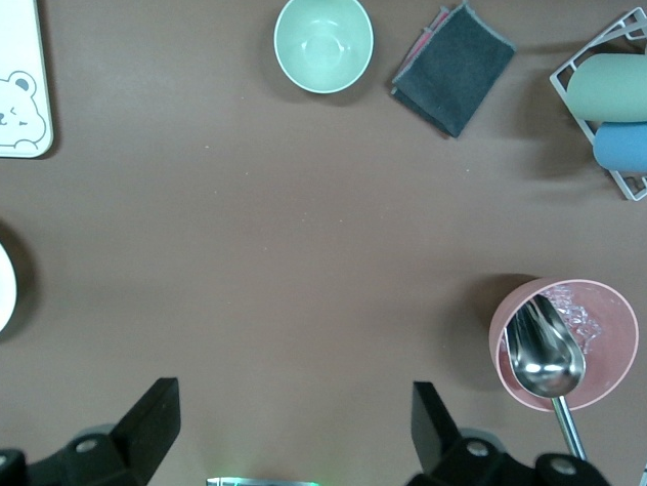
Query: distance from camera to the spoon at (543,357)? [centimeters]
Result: 56.1 centimeters
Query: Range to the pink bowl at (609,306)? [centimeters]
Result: 56.2 centimeters
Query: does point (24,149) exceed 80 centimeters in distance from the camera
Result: no
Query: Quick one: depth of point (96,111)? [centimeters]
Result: 54.0 centimeters
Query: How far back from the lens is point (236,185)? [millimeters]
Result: 567 millimeters
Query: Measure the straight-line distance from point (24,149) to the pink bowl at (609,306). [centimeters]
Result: 85.4 centimeters
